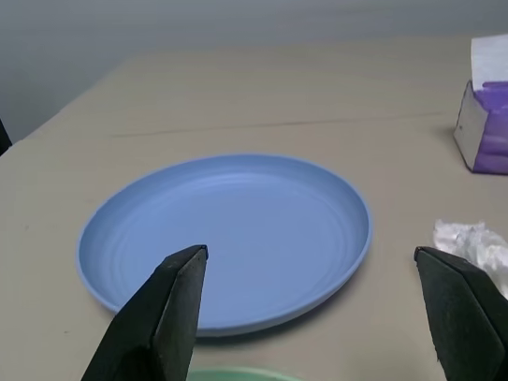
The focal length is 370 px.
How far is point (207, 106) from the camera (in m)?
0.531
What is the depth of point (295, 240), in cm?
25.2
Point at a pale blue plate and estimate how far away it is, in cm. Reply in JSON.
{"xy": [224, 240], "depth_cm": 26.1}
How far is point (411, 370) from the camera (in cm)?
17.6
